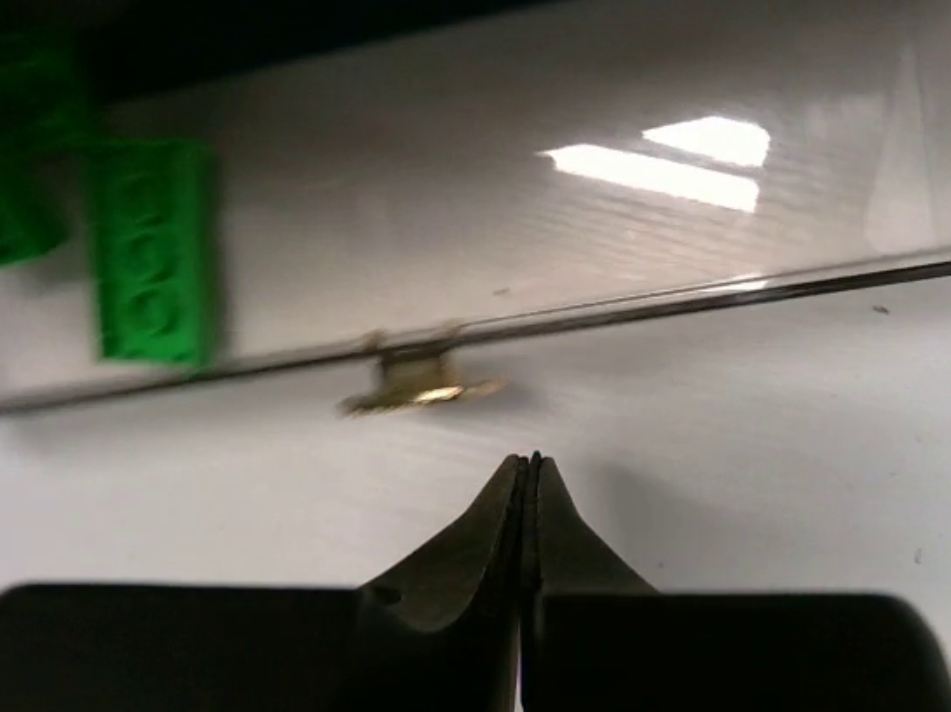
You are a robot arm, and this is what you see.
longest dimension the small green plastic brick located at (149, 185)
2.5 inches

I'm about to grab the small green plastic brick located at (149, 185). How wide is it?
1.3 inches

